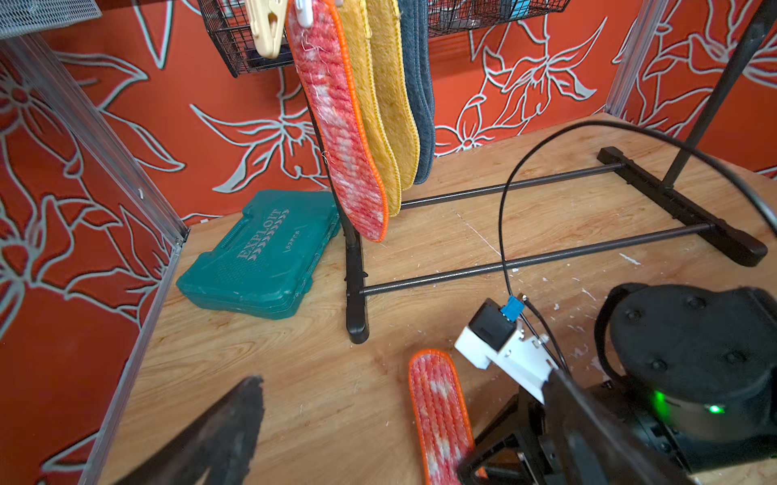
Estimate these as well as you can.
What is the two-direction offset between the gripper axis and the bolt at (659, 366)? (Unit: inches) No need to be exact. 5 in to the right, 1 in down
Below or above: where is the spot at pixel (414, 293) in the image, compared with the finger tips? above
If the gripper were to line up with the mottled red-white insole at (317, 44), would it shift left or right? left
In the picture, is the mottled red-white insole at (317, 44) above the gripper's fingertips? yes
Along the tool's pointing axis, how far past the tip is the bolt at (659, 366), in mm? 28 mm
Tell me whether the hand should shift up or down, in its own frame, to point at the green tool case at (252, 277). down
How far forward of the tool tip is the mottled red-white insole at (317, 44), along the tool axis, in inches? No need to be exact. 6 in
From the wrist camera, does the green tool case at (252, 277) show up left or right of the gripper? left
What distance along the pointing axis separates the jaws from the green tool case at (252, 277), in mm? 267 mm
